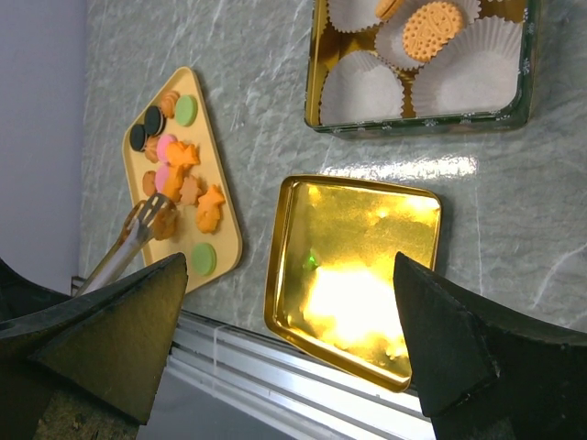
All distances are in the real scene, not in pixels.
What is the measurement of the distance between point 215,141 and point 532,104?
0.355 m

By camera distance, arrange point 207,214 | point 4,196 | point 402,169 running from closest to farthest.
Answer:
point 402,169, point 207,214, point 4,196

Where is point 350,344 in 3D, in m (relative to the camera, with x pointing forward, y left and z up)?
(0.347, -0.048, -0.122)

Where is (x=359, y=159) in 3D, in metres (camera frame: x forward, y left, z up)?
(0.349, -0.056, 0.056)

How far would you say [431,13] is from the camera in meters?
0.288

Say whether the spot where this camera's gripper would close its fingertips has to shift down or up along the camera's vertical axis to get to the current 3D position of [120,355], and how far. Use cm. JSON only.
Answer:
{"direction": "down", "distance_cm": 1.8}

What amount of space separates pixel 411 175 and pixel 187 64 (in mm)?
393

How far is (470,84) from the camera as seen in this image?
0.909 ft

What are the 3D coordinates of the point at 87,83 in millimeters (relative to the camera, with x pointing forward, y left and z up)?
(764, 457, 287)

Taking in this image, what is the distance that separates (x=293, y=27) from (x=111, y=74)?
465 mm

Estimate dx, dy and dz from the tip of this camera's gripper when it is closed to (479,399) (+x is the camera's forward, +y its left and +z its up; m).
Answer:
(-0.073, -0.043, -0.020)

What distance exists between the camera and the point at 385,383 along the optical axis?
1.032ft

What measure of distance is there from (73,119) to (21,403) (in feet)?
2.861

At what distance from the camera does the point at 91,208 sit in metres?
0.738

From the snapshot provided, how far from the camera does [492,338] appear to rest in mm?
71

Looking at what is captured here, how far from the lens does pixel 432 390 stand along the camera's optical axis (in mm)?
103

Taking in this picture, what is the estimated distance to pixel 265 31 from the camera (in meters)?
0.432

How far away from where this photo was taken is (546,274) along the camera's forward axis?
25.2 centimetres

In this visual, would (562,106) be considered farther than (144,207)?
No

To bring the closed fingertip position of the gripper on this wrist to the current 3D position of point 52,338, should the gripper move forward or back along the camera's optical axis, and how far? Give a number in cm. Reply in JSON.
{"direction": "back", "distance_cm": 7.9}

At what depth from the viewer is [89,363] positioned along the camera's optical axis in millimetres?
82

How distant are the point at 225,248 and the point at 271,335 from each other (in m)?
0.124

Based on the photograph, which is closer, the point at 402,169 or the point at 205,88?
the point at 402,169

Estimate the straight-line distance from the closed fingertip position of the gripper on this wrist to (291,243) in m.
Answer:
0.248

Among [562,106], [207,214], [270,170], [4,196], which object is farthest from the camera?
[4,196]

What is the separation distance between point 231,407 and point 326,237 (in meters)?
0.261

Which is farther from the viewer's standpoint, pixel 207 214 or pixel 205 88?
pixel 205 88
